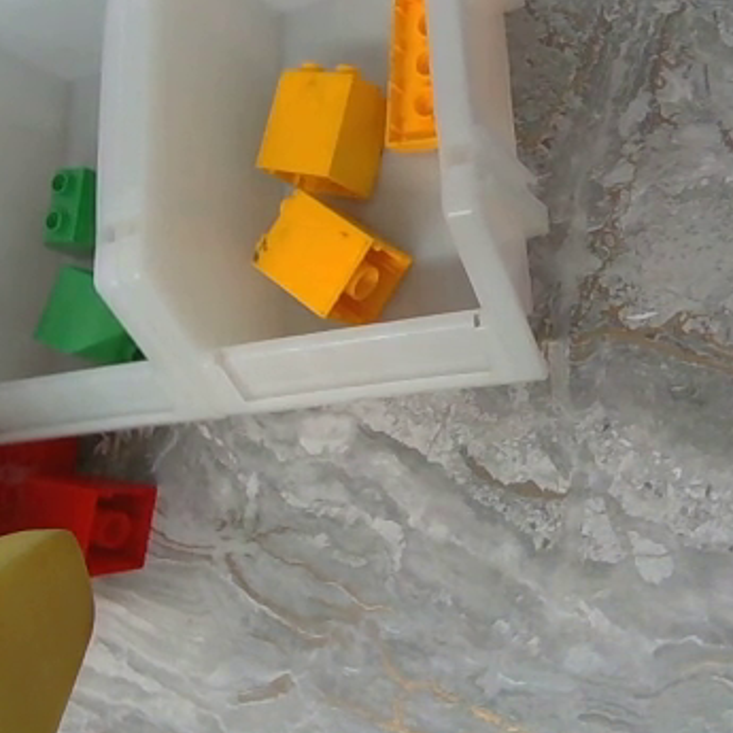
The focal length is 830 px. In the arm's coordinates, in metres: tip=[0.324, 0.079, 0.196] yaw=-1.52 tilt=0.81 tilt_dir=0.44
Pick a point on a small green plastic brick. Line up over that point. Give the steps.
Small green plastic brick: pixel (71, 219)
Going straight down, the gripper lands at: (712, 519)
Error right in the image ~ -0.244 m
Error up in the image ~ 0.122 m
Image right, in the arm's axes = (cos(yaw), sin(yaw)) = (cos(-1.52), sin(-1.52)) = (0.051, -0.999)
Image up, in the arm's axes = (-sin(yaw), cos(yaw)) = (0.999, 0.051)
Move = error right * image right + error up * image up = -0.244 * (0.051, -0.999) + 0.122 * (0.999, 0.051) = (0.109, 0.250) m
New position = tip + move = (0.324, 0.079) + (0.109, 0.250) = (0.433, 0.329) m
Length of the move = sqrt(0.109**2 + 0.250**2) = 0.273 m
Lined up to begin with (within 0.02 m)? 0.273 >= 0.02, so no
